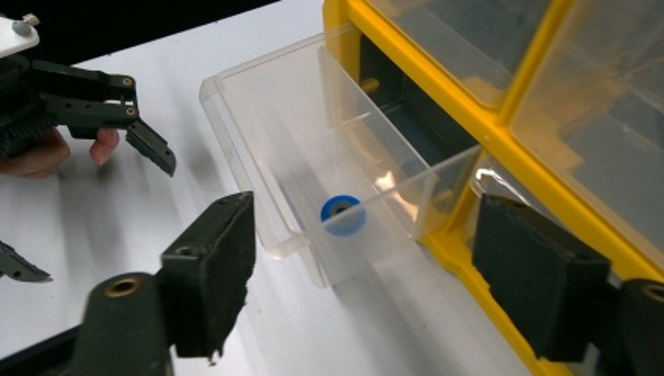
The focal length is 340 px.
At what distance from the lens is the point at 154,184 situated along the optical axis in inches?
11.21

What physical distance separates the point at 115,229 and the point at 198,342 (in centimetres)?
24.1

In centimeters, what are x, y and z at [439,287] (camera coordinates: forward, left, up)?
(22.1, -7.0, -6.5)

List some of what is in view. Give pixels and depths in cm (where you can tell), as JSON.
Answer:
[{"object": "drawer", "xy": [313, 168], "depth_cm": 28.1}, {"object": "blue ring", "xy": [342, 215]}]

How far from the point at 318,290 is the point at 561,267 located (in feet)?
0.576

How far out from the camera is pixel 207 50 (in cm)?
38.5

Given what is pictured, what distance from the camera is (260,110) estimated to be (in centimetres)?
23.2

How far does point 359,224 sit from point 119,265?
19.3 centimetres

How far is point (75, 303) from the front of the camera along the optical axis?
232 millimetres

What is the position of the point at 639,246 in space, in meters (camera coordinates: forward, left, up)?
(0.105, -0.095, -0.018)

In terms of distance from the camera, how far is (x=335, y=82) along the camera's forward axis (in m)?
0.220

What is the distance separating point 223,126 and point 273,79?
2.26 inches

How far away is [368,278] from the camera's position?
0.227m

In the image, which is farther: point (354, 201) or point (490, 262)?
point (354, 201)

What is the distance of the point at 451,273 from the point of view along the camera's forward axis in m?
0.225

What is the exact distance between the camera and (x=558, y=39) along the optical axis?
0.346 ft

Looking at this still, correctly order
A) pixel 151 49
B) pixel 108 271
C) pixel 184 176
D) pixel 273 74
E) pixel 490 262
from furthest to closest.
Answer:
pixel 151 49, pixel 184 176, pixel 108 271, pixel 273 74, pixel 490 262

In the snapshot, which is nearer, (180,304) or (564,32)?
(180,304)
